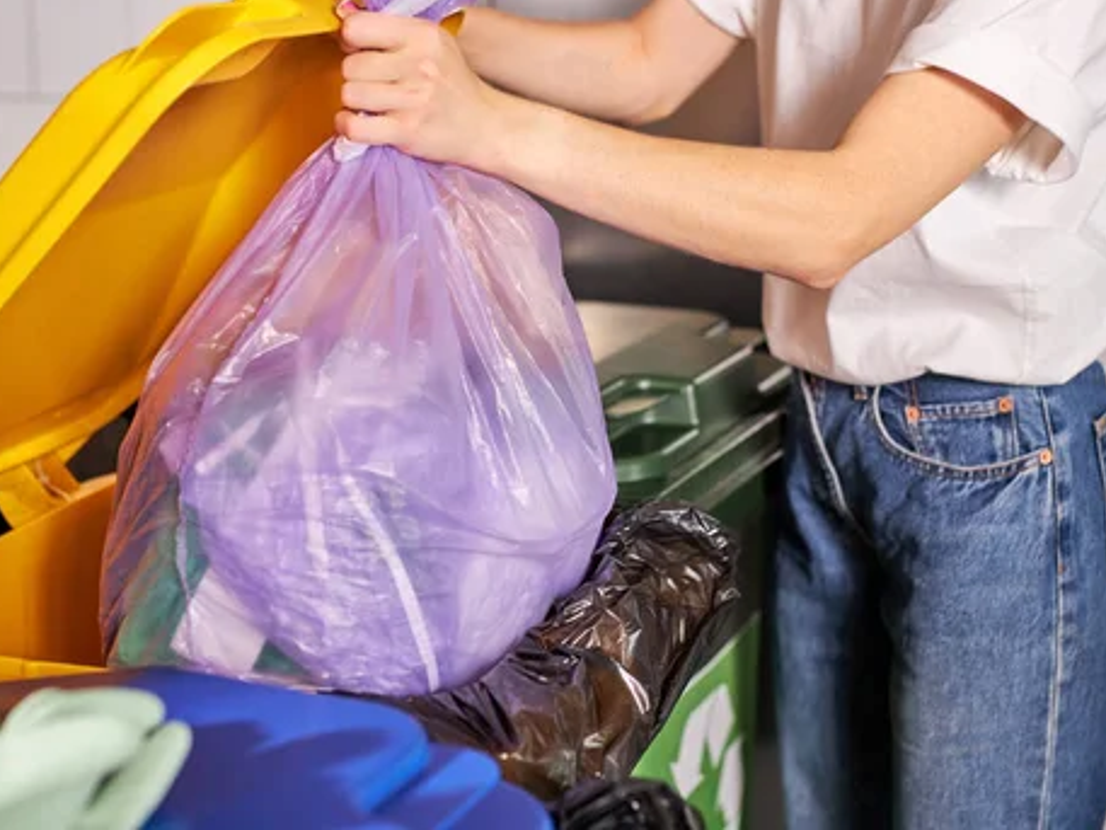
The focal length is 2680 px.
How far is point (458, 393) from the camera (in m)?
1.81
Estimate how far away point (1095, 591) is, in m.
2.35
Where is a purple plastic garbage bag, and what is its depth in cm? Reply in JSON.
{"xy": [364, 415], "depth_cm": 176.6}
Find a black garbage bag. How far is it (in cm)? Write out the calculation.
Pixel: (601, 656)
Endpoints: (497, 758), (727, 531)
Size in the image = √((727 - 497)² + (758 - 531)²) = 323 px
True size ≈ 22.3 cm
Distance from the camera = focal length · true size / size in the image = 2680 · 22.3 / 323 = 185.0 cm
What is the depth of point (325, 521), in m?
1.75
